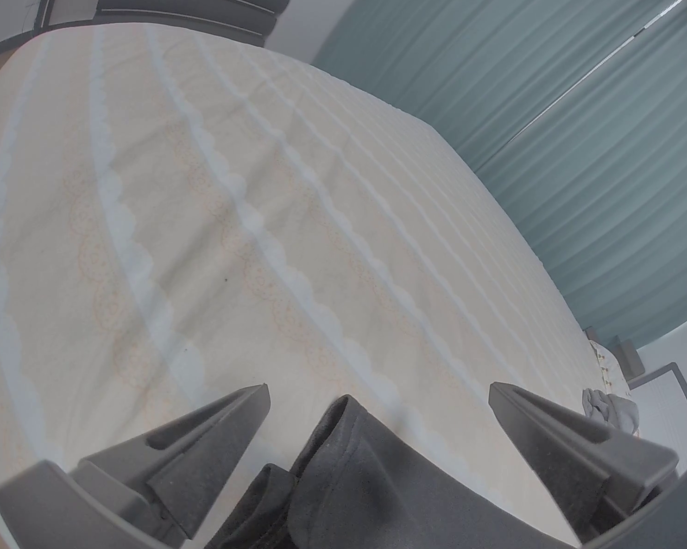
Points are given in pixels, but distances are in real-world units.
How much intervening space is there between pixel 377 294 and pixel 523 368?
0.252m

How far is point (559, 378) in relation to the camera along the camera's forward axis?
0.326 meters

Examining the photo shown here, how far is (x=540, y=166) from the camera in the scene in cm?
101.0

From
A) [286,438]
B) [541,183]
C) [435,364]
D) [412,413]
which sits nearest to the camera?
[286,438]

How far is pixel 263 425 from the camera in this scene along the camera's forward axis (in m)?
0.099

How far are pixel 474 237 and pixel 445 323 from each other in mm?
266

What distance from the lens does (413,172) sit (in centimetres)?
39.6

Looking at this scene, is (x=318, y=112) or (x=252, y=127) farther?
(x=318, y=112)

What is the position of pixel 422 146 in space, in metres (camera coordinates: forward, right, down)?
(0.600, 0.213, -0.360)

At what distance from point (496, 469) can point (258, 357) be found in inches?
8.40

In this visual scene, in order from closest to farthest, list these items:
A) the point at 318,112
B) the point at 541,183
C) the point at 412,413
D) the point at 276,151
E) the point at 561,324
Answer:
the point at 412,413 < the point at 276,151 < the point at 318,112 < the point at 561,324 < the point at 541,183

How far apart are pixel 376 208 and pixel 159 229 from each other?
196mm

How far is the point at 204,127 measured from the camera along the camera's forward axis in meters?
0.171

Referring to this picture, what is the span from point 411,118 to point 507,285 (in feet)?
2.582

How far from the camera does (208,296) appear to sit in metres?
0.116

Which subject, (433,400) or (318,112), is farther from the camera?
(318,112)

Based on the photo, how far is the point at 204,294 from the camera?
115 mm

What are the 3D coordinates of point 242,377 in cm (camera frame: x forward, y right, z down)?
(10.6, -4.9, 4.8)

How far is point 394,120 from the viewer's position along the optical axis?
60.2 cm

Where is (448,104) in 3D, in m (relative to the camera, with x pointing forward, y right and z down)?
(1.196, 0.611, -1.056)

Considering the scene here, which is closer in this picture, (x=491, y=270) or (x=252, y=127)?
(x=252, y=127)

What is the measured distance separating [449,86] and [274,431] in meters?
1.741

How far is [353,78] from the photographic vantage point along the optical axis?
58.60 inches
